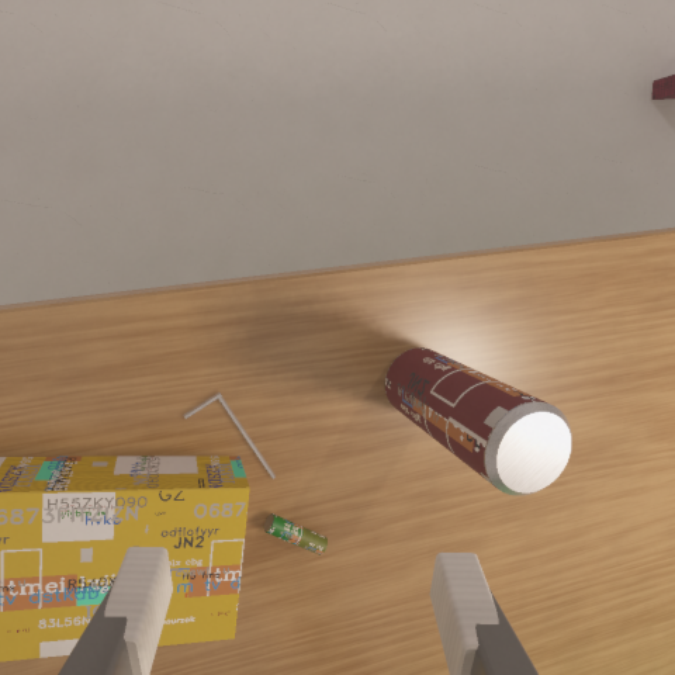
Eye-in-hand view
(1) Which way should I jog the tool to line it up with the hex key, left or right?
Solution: left
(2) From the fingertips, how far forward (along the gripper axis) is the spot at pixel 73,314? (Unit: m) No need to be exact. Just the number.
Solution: 0.20
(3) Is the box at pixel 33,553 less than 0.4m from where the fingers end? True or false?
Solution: true
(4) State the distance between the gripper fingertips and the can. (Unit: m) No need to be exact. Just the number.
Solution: 0.17
